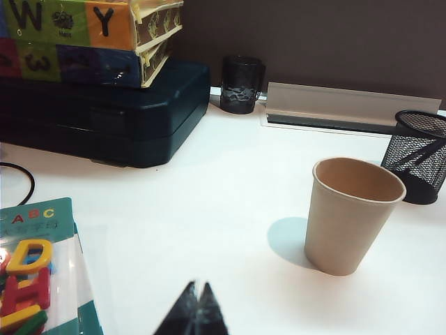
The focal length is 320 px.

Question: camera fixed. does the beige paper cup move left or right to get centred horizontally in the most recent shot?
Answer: left

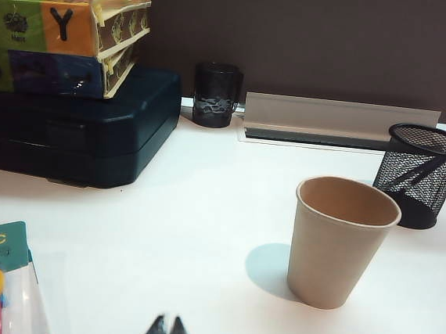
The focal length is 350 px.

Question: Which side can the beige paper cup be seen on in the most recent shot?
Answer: right

